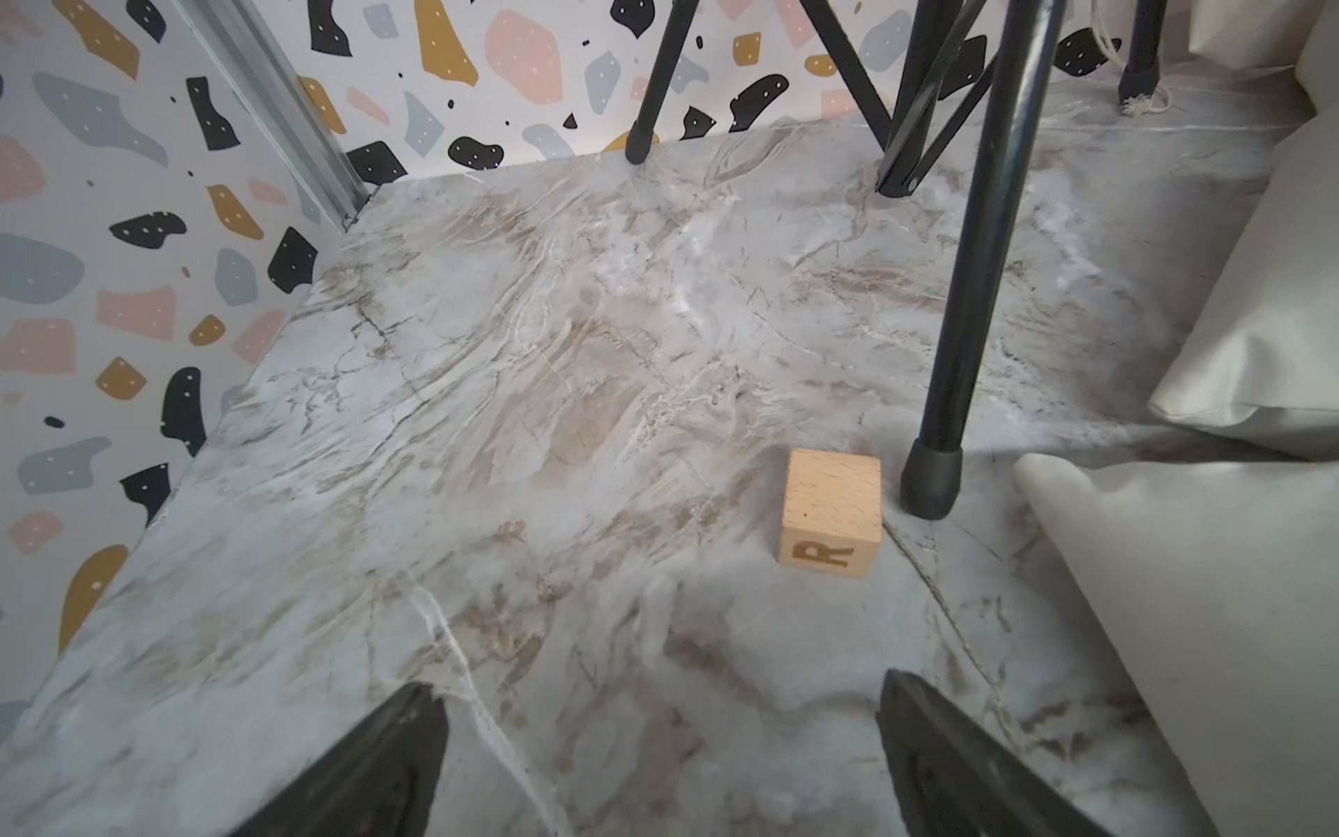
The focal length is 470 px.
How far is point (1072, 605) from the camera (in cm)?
14.8
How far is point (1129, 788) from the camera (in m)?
0.12
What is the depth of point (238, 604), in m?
0.20
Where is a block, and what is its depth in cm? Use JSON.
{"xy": [834, 483], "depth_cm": 15.3}
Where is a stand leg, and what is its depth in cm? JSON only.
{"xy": [932, 475], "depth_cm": 15.7}
